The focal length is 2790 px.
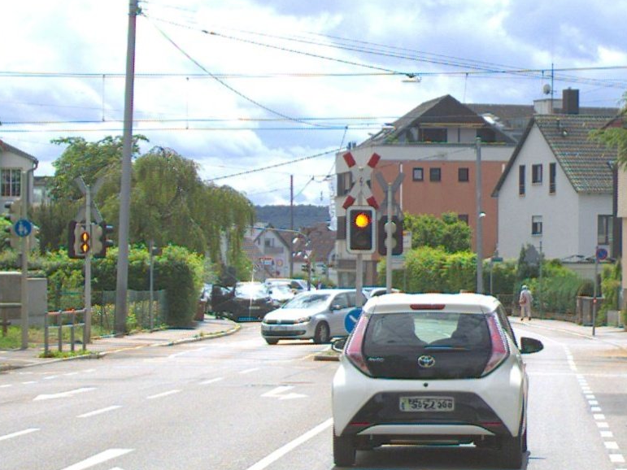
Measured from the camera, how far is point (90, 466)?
76.7ft

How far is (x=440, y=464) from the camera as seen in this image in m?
23.8

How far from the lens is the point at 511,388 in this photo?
897 inches

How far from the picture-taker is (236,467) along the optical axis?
76.6 ft
